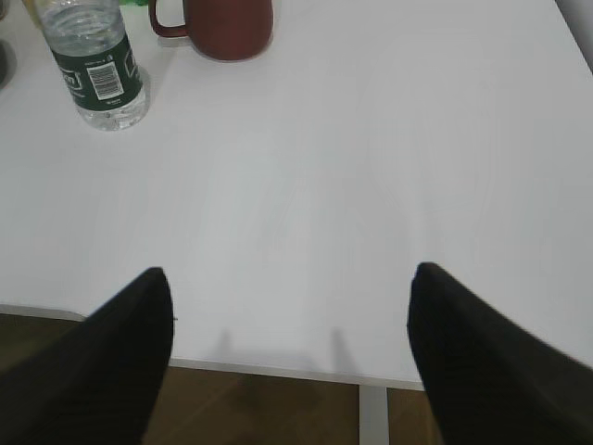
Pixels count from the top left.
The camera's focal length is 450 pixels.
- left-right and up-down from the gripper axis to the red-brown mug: Left: 0.047 m and up: 0.049 m
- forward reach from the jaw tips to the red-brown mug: 0.302 m
